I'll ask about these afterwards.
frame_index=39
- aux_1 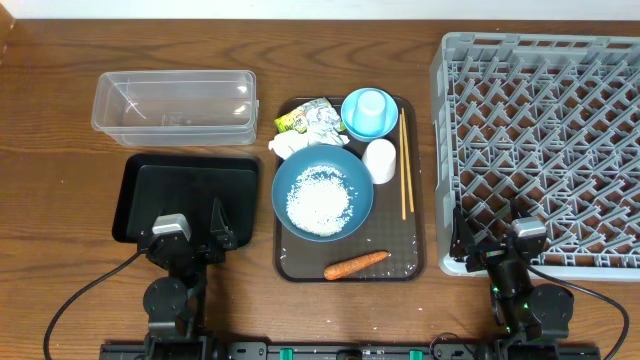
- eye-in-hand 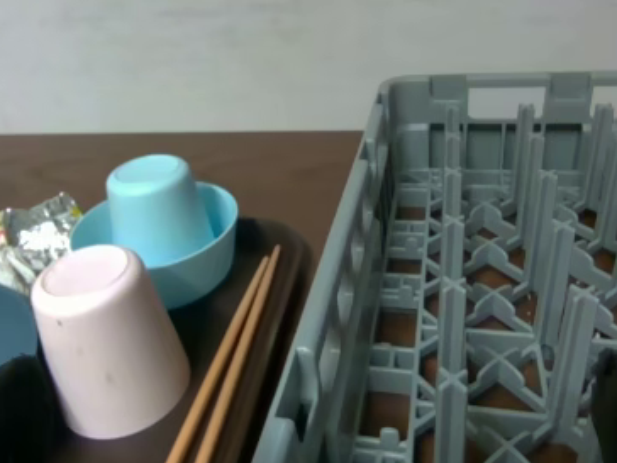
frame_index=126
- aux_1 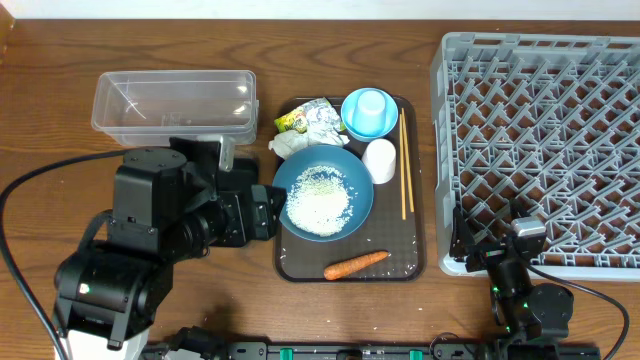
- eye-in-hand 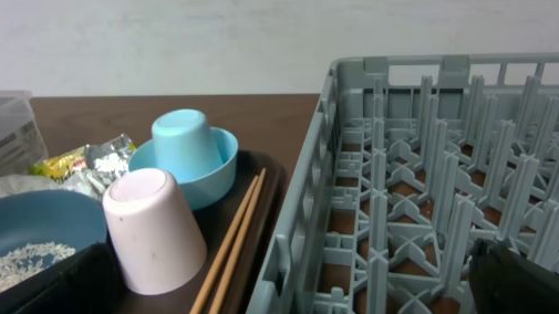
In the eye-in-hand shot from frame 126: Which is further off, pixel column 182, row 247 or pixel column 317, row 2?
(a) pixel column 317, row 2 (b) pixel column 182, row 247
a
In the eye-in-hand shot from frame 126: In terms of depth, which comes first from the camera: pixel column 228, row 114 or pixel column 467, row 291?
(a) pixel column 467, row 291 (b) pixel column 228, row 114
a
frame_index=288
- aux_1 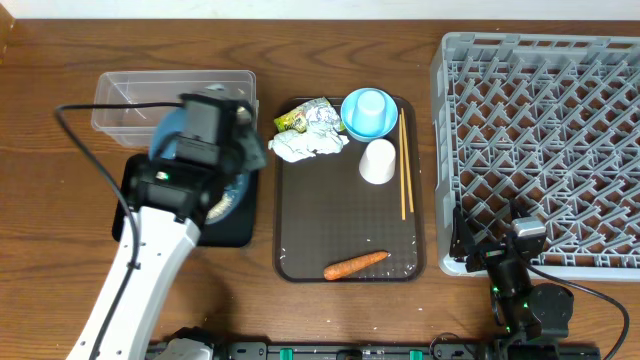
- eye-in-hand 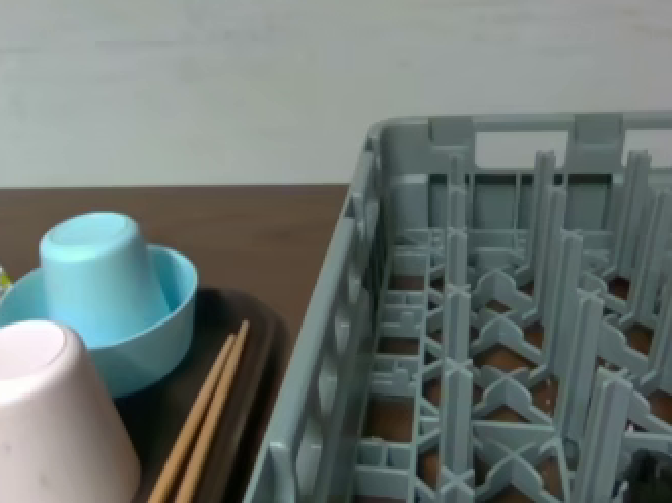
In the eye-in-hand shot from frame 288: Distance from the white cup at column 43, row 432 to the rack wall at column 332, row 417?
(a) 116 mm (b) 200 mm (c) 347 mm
a
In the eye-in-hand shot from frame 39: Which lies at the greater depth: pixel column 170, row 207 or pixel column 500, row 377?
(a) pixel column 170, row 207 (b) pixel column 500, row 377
a
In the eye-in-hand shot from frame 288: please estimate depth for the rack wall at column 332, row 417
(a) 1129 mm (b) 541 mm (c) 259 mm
c
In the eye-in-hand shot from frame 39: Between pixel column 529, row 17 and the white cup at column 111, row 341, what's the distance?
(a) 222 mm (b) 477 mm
b
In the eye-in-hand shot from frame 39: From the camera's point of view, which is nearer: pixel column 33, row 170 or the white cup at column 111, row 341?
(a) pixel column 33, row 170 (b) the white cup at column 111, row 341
b
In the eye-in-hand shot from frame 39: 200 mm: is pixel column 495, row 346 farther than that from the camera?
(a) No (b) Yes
b
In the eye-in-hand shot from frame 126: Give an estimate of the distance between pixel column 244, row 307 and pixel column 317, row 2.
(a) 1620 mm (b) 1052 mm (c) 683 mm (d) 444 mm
d
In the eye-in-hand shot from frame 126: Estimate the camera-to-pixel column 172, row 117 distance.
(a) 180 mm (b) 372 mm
b
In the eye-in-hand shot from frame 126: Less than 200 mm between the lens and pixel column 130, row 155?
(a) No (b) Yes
a
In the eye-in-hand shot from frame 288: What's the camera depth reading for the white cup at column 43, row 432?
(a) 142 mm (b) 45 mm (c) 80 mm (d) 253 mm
d
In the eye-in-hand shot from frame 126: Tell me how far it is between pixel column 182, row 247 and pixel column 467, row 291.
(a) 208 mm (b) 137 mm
a
